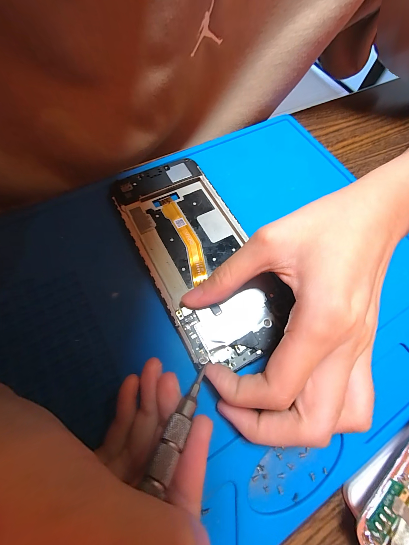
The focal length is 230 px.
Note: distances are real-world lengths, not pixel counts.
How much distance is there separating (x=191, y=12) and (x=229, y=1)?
33 millimetres

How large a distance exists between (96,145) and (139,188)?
0.350ft

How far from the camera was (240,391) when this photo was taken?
0.10 m

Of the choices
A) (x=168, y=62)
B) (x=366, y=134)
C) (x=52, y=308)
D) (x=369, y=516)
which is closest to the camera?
(x=369, y=516)

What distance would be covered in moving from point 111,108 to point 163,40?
0.226 ft

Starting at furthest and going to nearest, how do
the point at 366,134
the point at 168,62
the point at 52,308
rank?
the point at 366,134
the point at 168,62
the point at 52,308

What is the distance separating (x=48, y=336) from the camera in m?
0.13

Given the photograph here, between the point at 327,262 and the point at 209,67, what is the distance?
21.1cm

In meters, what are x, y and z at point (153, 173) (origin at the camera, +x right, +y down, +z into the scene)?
(-0.038, -0.074, 0.169)

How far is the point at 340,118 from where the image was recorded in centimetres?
22.1

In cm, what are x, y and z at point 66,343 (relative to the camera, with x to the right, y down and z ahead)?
(-7.8, 4.0, 12.8)

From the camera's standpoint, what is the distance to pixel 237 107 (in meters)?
0.21

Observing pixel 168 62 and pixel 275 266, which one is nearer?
pixel 275 266

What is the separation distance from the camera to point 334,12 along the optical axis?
159mm

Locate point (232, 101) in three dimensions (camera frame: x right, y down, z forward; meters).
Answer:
(0.027, -0.162, 0.215)

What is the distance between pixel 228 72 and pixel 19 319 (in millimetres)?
261

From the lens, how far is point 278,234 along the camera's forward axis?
0.377 feet

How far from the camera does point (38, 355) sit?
0.408 feet

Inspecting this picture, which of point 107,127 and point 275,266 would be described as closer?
point 275,266

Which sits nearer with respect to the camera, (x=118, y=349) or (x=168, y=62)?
(x=118, y=349)

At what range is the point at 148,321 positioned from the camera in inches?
5.35

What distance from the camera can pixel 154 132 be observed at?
22.9 cm

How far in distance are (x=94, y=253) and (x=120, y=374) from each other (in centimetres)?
7.8
